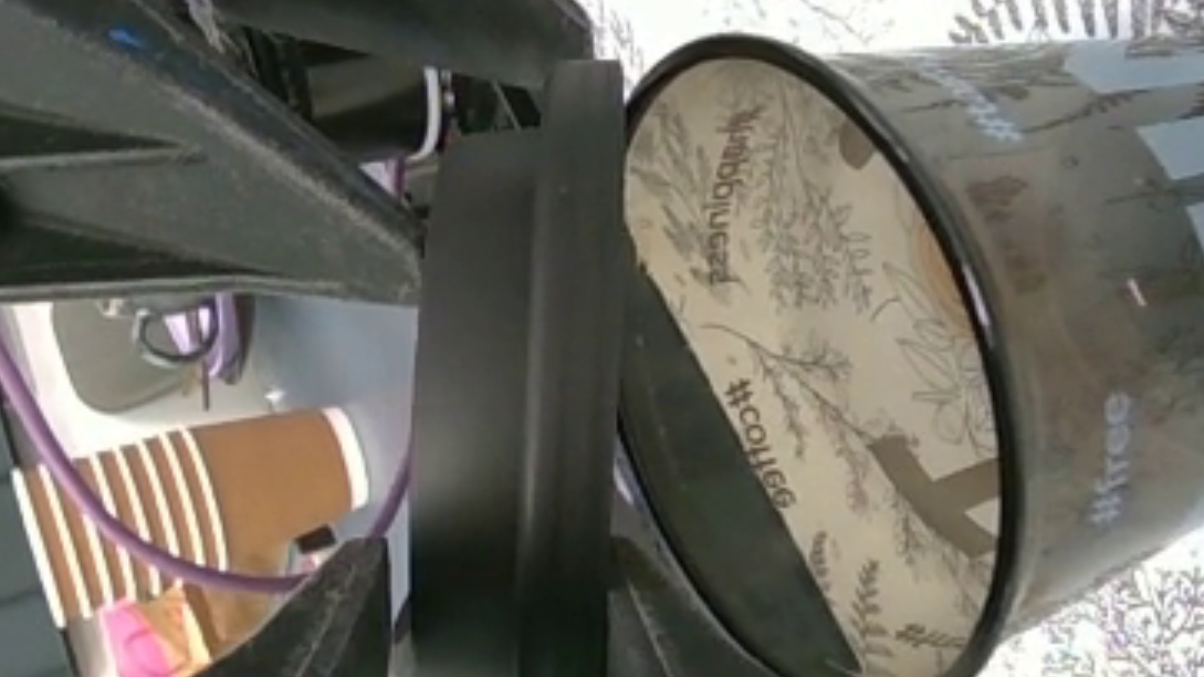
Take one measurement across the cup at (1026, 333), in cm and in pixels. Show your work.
True size ≈ 7.2 cm
Endpoints: (1023, 624), (1030, 46)
Size in pixels = √((1030 − 1023)² + (624 − 46)²) = 578 px
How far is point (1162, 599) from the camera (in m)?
0.237
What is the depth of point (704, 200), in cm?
19.4
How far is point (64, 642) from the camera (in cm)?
224.1
